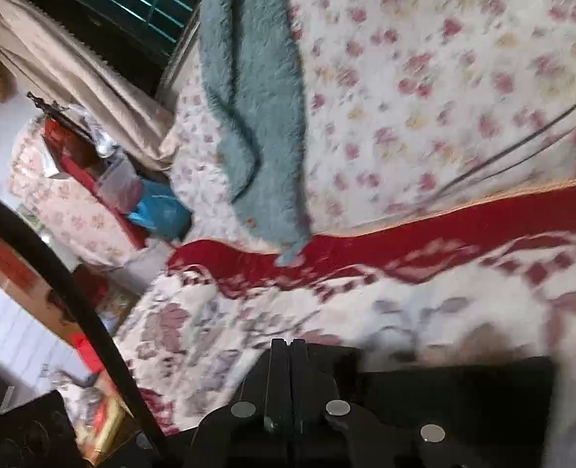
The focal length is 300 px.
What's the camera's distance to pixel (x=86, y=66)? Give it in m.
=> The depth is 0.912 m.
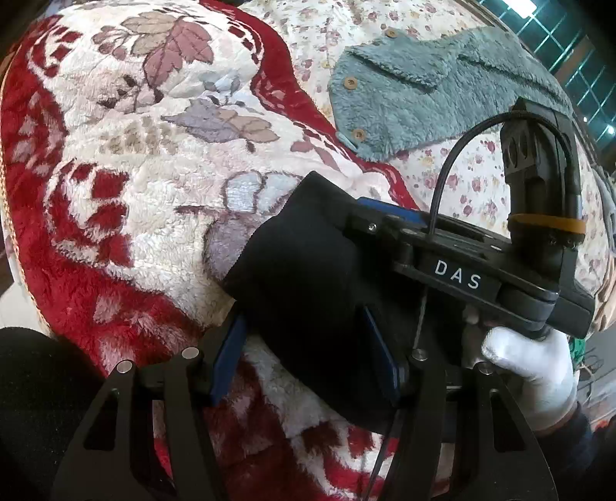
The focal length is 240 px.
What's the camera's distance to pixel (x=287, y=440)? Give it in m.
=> The depth is 0.099 m.
